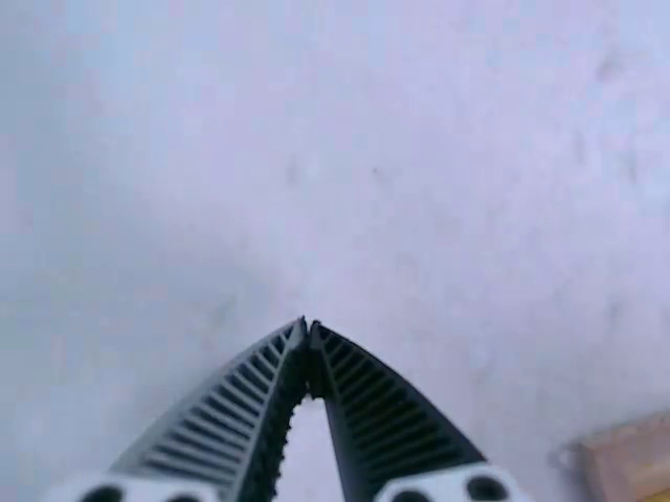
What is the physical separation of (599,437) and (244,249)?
0.408 feet

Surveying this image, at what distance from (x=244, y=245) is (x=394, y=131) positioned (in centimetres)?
5.9

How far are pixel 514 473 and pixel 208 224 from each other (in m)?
0.121

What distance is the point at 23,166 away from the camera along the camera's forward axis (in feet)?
0.477

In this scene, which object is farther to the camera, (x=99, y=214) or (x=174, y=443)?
(x=99, y=214)

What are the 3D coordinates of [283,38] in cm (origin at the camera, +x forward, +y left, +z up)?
(14.8, 1.3, 6.4)

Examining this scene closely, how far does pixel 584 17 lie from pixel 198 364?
16.3 cm

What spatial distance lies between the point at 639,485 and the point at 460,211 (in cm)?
10.1

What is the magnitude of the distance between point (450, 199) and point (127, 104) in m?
0.104

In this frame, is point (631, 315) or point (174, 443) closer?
point (174, 443)

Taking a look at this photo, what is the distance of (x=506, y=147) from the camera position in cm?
15.0

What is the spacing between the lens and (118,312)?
0.146 meters

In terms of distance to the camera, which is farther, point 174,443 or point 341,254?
point 341,254

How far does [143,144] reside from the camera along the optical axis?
0.146 metres

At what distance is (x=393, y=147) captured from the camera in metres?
0.149

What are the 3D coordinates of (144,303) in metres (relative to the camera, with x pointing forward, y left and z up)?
(0.146, 0.055, -0.018)

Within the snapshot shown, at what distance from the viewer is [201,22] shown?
0.484 feet

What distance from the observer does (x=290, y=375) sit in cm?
11.2

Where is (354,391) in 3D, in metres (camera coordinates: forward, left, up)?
(0.104, -0.007, -0.032)

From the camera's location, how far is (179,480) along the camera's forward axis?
0.079m

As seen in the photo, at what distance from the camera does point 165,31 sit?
14.7 centimetres
